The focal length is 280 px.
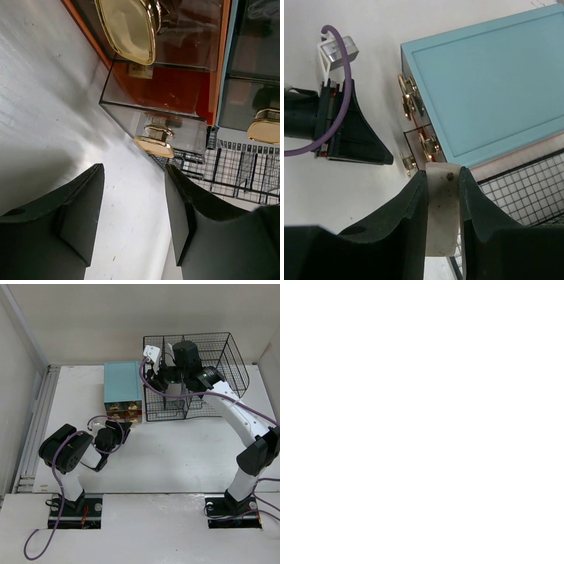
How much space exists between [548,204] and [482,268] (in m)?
0.463

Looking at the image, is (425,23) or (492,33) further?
(425,23)

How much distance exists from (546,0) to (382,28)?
0.331 m

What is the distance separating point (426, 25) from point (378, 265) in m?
0.511

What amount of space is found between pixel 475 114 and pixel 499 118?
2.9 centimetres

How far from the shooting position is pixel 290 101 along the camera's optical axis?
13.38 inches

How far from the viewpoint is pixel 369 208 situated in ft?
1.398

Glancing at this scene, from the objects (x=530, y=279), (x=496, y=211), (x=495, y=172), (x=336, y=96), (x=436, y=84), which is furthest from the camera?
(x=495, y=172)

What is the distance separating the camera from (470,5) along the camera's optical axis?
1.712ft

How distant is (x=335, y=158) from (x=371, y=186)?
3.90 inches

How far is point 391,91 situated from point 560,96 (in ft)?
0.868

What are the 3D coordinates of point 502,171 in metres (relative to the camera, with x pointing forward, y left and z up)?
(0.450, -0.128, -0.051)

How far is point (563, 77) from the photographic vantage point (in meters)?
0.333

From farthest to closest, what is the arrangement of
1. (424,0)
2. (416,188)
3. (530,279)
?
(424,0)
(416,188)
(530,279)

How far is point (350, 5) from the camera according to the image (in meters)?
0.506

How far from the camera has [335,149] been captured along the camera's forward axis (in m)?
0.339

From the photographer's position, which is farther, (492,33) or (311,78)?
(311,78)

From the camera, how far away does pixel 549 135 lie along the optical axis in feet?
1.028

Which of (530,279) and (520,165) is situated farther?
(520,165)

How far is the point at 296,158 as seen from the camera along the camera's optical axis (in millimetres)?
437

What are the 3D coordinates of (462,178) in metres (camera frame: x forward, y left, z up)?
(0.124, -0.017, -0.017)

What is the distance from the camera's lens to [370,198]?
1.409 feet

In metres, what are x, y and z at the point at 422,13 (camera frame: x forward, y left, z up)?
(0.511, 0.003, 0.231)
